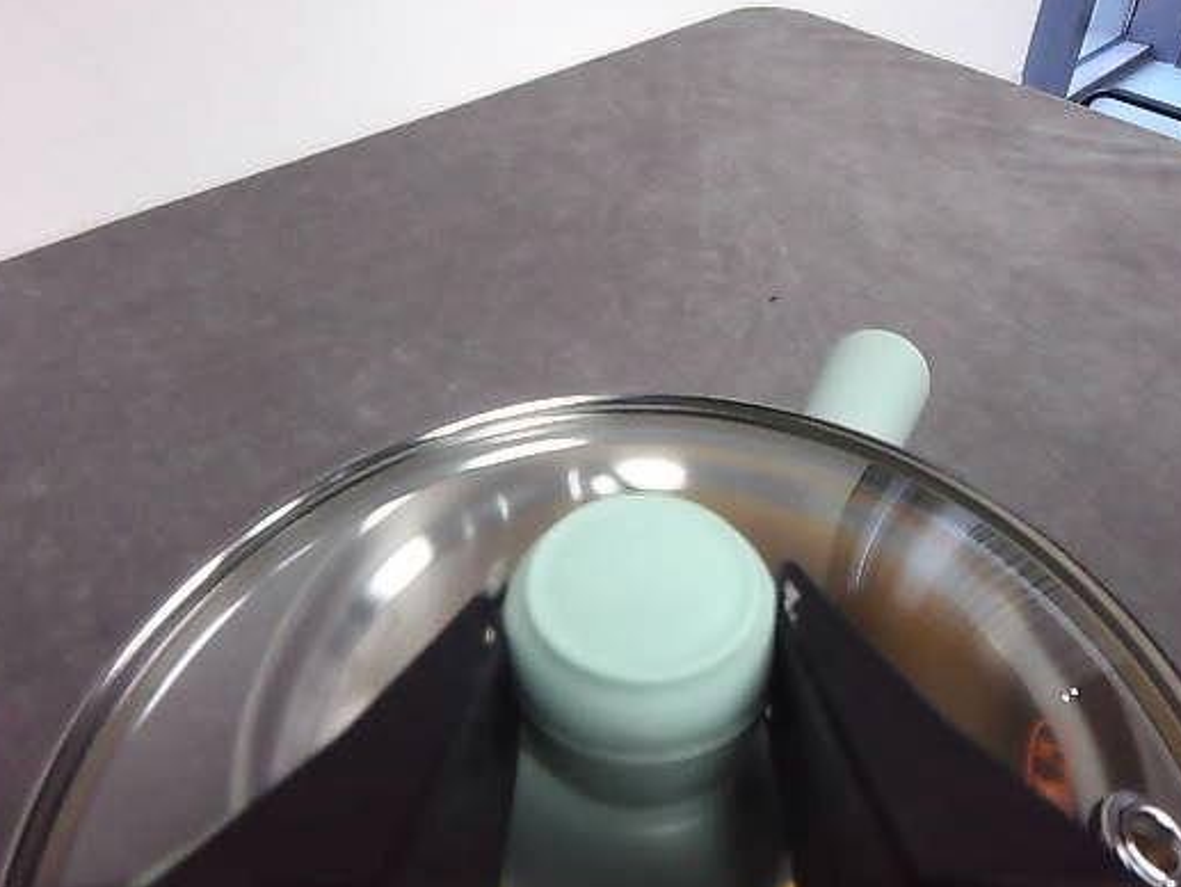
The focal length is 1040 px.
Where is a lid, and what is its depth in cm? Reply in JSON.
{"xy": [268, 652], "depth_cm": 15.7}
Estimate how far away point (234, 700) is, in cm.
15.3
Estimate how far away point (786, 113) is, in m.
0.749
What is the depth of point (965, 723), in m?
0.153
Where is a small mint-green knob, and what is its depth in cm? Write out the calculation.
Location: (638, 606)
Opposite edges: (639, 494), (639, 764)
Span in the image = 764 − 494 = 270 px
Real span ≈ 3.0 cm
Depth = focal length × real span / span in the image = 1040 × 3.0 / 270 = 11.6 cm
